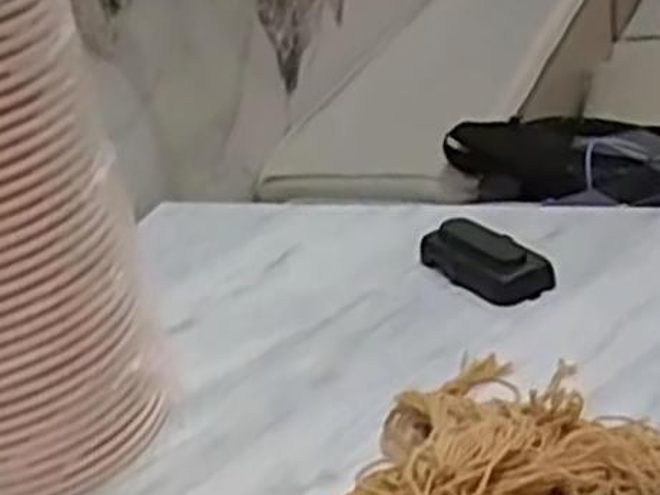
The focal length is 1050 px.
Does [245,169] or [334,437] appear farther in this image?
[245,169]

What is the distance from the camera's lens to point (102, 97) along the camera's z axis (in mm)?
900

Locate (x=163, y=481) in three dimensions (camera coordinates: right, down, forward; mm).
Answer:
(-88, 126, 581)

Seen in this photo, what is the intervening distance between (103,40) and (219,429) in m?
0.397

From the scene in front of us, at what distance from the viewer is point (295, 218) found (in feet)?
2.799

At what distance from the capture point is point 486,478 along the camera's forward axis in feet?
1.458

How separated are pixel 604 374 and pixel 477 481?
7.45 inches

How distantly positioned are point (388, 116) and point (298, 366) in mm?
1048

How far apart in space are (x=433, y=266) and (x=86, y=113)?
0.915 feet

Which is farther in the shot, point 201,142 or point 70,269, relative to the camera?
point 201,142

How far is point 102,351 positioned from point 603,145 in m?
0.609

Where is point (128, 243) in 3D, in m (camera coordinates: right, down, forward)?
(-0.113, -0.002, 0.621)

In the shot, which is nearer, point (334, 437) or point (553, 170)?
point (334, 437)

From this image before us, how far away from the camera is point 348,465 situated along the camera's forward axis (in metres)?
0.561

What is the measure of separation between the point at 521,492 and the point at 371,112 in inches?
49.82

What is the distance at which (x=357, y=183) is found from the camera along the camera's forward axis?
1082mm

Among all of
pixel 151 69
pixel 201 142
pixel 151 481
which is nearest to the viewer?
pixel 151 481

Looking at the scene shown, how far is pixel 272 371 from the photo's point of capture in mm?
673

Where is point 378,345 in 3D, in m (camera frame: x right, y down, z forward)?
(0.032, 0.063, 0.674)

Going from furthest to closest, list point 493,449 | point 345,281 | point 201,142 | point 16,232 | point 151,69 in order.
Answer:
point 201,142 > point 151,69 > point 345,281 > point 16,232 > point 493,449

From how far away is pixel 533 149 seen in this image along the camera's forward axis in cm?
102.5

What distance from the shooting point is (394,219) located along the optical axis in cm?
83.4

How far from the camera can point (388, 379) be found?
24.99 inches
